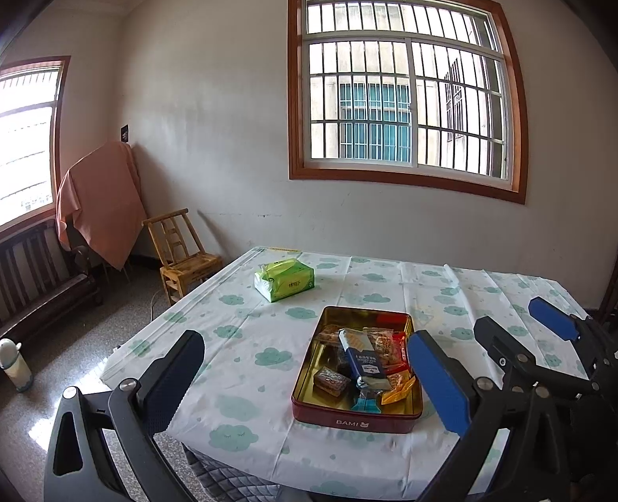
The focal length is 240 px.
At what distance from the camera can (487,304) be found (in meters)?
0.525

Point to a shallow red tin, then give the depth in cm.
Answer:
[356, 422], 25.2 cm

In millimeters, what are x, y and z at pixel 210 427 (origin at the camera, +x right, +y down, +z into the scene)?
(-140, 248, 256)

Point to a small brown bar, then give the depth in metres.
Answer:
(331,383), 0.321 metres

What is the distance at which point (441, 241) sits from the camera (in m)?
1.333

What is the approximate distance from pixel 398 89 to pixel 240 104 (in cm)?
107.5

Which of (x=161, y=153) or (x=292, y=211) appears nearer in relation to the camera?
(x=292, y=211)

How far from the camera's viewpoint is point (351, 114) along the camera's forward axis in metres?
1.450

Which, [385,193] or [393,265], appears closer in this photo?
[393,265]

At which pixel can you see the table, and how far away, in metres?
(267, 349), 0.424 metres

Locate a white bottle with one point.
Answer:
[13, 363]

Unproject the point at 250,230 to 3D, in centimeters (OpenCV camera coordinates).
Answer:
(-41.3, -14.5, 169.8)

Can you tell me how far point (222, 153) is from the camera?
156.4 cm

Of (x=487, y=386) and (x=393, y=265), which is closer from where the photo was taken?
(x=487, y=386)

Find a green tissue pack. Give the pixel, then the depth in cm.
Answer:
(285, 280), 59.2 cm

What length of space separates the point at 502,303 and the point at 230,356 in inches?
28.02

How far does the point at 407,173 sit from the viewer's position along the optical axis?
50.23 inches

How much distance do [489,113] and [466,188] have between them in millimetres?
676

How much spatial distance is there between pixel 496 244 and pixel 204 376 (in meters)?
1.649

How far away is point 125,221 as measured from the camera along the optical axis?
1.727m

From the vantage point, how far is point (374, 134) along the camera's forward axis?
4.763 feet

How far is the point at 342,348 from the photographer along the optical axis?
1.273ft
